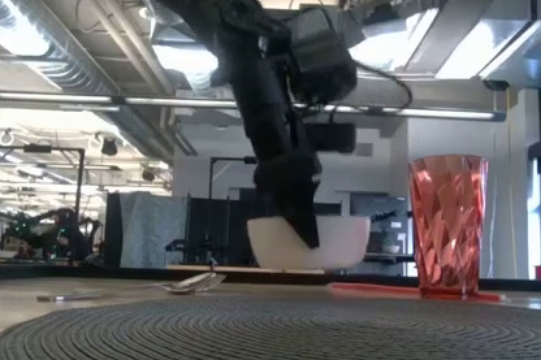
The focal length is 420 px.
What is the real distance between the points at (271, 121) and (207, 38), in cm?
12.2
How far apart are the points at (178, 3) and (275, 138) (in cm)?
17.5
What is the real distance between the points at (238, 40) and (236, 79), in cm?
3.9
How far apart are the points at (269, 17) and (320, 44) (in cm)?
6.2
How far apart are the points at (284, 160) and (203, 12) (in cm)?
18.4
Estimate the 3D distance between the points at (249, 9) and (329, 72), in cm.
10.3
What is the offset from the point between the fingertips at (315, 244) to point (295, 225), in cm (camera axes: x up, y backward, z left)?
2.2, 1.4, 2.2
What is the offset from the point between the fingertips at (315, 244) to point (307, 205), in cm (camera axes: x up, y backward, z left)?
4.3, 1.9, 0.9
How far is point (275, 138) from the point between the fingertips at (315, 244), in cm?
12.6
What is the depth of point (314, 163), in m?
0.378
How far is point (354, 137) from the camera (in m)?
0.446
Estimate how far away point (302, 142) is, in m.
0.440
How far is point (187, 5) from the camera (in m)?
0.434
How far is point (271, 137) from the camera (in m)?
0.441
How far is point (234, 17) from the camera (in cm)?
42.7
